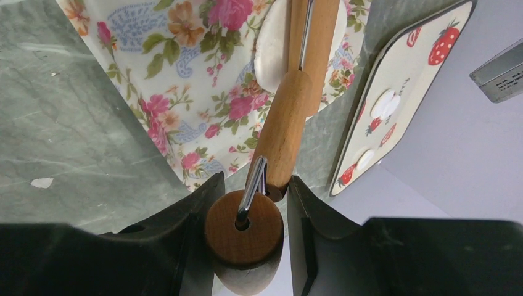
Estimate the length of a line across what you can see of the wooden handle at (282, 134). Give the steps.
True size ≈ 2.3 cm
Endpoints: (262, 128), (300, 140)
Size in pixels = √((300 - 262)² + (140 - 128)²) = 40 px
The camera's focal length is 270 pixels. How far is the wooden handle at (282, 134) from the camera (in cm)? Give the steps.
Distance = focal length · true size / size in pixels = 270 · 2.3 / 40 = 15.5 cm
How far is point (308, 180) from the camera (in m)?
0.455
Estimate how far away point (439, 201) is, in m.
0.688
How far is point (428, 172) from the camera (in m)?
0.677
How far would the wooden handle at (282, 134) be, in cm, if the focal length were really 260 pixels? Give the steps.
Distance = focal length · true size / size in pixels = 260 · 2.3 / 40 = 14.9 cm
